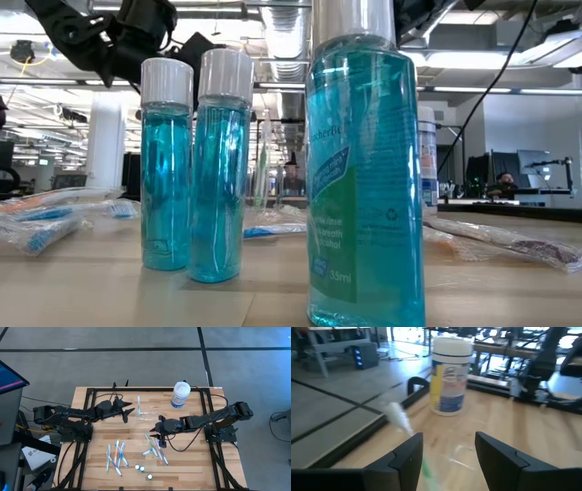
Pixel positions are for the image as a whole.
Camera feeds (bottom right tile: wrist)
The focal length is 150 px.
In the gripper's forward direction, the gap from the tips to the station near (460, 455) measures 179 mm.
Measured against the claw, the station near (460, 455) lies right.
